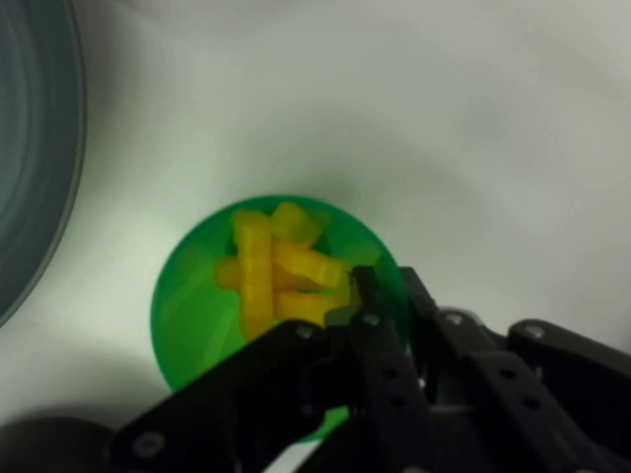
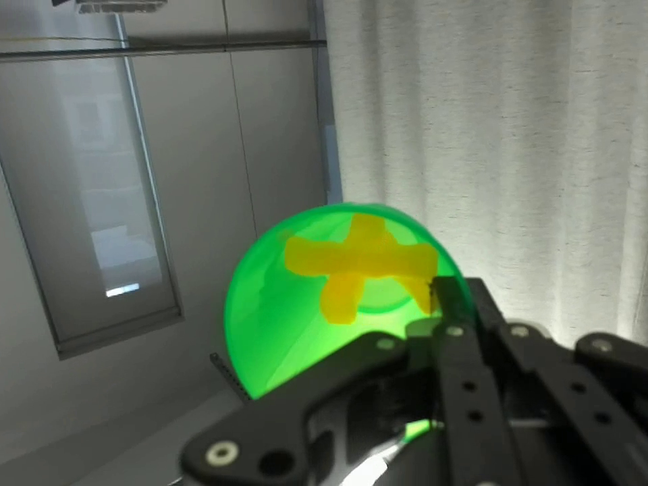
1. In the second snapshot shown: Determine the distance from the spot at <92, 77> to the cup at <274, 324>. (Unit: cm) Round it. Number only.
254
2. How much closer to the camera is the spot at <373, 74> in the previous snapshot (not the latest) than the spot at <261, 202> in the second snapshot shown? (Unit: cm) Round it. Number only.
266
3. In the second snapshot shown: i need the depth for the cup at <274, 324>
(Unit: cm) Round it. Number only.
19
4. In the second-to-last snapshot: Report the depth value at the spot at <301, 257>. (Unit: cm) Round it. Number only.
16
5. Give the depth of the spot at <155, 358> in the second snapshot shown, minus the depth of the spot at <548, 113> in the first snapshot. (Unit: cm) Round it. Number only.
257
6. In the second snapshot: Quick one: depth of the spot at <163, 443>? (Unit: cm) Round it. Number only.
239
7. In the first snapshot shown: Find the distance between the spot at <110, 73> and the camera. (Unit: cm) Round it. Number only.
20
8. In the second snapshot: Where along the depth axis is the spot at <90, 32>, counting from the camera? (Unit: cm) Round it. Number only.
229
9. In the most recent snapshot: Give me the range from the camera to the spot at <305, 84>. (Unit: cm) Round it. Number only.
281
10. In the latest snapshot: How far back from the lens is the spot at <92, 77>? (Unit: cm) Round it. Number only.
237
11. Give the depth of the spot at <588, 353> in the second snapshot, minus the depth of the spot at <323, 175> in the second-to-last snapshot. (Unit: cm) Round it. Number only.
-10
